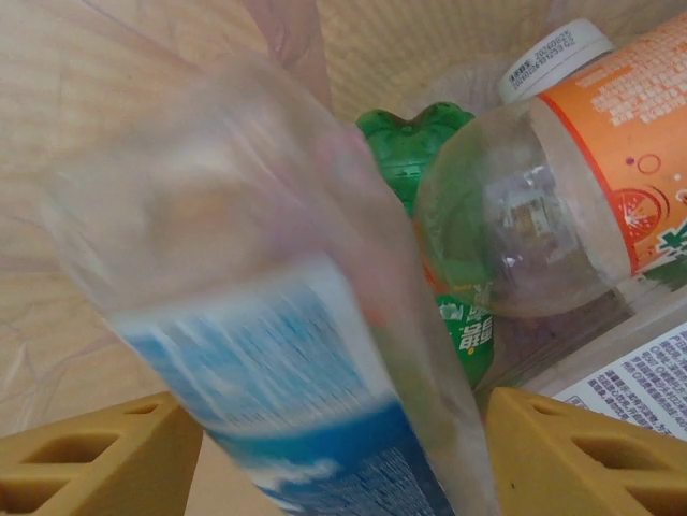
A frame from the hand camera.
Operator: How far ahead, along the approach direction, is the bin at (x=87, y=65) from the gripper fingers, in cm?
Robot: 26.8 centimeters.
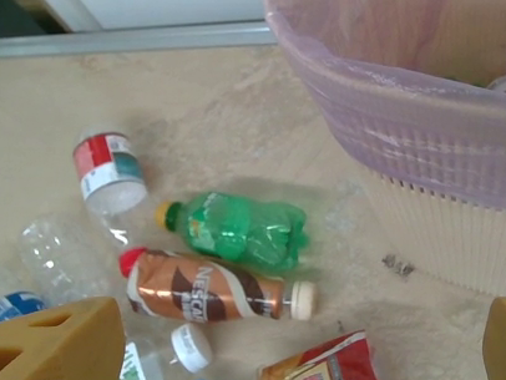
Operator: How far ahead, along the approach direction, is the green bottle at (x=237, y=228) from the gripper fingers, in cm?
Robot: 28.9 centimeters.
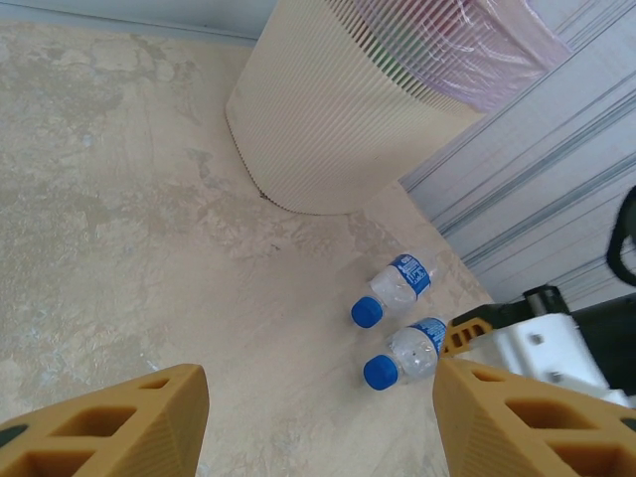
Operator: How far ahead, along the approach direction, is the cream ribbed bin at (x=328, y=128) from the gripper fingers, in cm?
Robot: 32.7 centimeters.
